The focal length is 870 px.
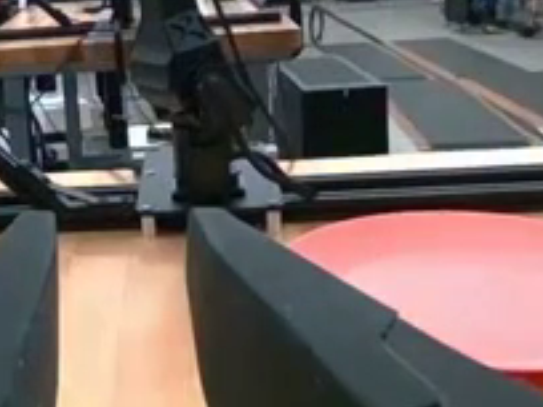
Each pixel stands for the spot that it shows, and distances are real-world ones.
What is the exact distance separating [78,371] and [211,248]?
469 mm

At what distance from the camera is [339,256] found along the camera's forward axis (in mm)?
689

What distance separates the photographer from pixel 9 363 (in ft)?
0.213

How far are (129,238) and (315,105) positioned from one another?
185.4cm

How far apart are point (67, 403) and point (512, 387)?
0.468 meters

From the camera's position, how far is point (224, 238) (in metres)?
0.099

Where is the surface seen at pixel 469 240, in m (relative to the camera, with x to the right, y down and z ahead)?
(0.143, 0.025, 0.715)

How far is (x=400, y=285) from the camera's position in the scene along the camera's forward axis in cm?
65.2

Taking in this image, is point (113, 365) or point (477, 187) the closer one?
point (113, 365)

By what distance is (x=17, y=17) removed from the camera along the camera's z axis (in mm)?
2332

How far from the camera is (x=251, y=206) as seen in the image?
77.4cm

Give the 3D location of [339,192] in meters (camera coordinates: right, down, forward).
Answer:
(0.055, -0.011, 0.809)

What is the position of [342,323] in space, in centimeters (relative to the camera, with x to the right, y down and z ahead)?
(0.5, 1.0, 8.0)

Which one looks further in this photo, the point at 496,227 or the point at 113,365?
the point at 496,227

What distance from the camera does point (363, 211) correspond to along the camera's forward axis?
79.5cm

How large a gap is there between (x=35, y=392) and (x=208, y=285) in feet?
0.101

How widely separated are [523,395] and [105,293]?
60.0 centimetres

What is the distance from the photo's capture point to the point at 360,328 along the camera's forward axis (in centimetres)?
7.9

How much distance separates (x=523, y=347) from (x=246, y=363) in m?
0.506

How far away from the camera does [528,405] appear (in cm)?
7.1
